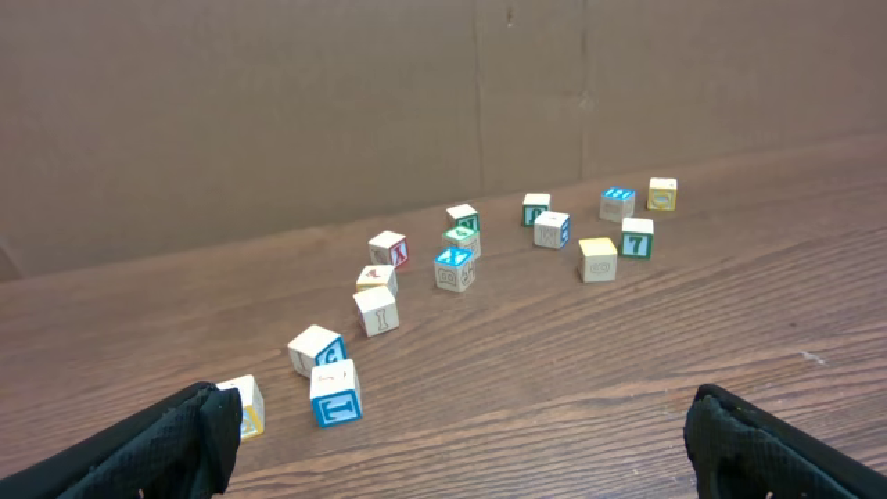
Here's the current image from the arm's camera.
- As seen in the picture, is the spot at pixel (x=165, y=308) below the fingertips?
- No.
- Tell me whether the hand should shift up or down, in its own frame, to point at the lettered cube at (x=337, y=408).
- Down.
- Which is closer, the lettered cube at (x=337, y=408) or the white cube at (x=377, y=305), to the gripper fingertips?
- The lettered cube.
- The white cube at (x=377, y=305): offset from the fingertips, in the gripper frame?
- Left by 2.3 inches, down by 5.5 inches and forward by 10.0 inches.
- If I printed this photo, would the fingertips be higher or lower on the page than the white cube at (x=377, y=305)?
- Lower.
